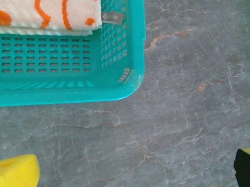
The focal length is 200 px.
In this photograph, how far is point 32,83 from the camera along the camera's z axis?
0.866 ft

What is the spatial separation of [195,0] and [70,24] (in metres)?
0.236

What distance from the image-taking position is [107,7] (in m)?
0.262

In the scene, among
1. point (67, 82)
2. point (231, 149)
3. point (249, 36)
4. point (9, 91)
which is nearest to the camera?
point (9, 91)

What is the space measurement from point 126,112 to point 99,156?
75mm

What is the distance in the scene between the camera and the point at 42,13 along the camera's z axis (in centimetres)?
24.9

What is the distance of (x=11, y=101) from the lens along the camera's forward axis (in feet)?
0.570

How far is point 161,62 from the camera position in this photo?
0.324m

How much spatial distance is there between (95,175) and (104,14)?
222mm

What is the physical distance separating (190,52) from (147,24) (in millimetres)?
89

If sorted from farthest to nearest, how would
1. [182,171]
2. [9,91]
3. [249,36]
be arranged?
[249,36]
[182,171]
[9,91]

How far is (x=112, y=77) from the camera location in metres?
0.237

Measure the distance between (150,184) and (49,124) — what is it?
0.173 meters

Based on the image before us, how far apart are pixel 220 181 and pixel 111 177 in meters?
0.187

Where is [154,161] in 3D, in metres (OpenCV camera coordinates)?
(0.046, 0.105, 0.307)

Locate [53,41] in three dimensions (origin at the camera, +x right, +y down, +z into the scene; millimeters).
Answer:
(-102, -75, 285)

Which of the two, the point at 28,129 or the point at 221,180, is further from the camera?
the point at 221,180

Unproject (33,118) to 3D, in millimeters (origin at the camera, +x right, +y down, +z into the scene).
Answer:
(-124, 34, 274)

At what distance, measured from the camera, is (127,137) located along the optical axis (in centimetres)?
30.1

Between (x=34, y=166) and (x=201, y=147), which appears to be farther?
(x=201, y=147)

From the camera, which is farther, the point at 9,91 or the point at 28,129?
the point at 28,129

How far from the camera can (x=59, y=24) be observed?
254mm

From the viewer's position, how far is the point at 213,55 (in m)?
0.349
